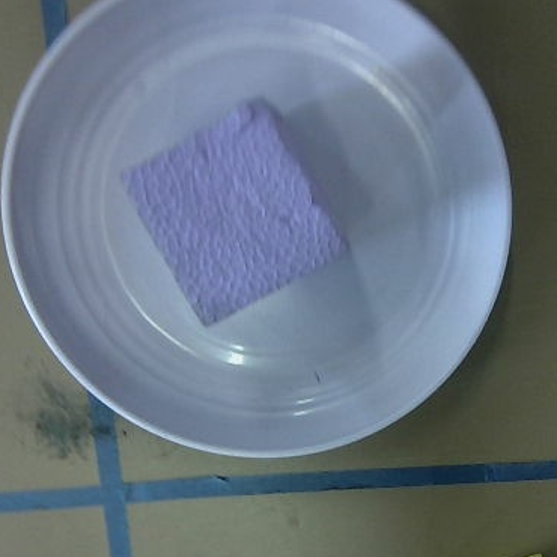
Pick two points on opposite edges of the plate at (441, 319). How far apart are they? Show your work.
Physical span: about 19.8 cm
Edges: (2, 216), (511, 216)
Apparent span = 511 - 2 = 509 px
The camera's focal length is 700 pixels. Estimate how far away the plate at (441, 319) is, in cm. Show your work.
Distance = focal length * physical span / apparent span = 700 * 19.8 / 509 = 27.2 cm
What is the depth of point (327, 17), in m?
0.273
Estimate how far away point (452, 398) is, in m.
0.320
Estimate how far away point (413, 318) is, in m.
0.302
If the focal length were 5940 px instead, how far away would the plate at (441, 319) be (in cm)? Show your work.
Distance = focal length * physical span / apparent span = 5940 * 19.8 / 509 = 231.1 cm
